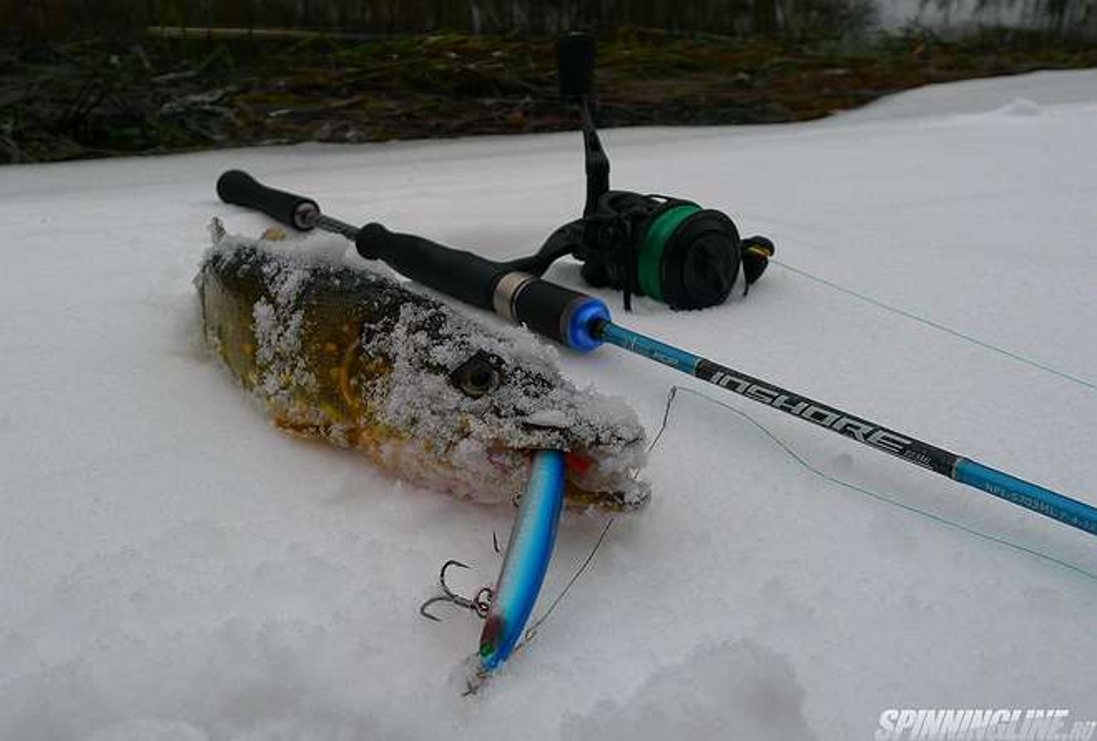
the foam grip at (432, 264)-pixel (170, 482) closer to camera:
pixel (170, 482)
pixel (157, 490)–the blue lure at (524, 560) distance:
6.3 inches
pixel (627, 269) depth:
24.2 inches
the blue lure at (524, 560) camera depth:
14.8 inches
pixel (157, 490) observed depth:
17.8 inches
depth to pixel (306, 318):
18.9 inches
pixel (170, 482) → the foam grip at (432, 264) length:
8.2 inches
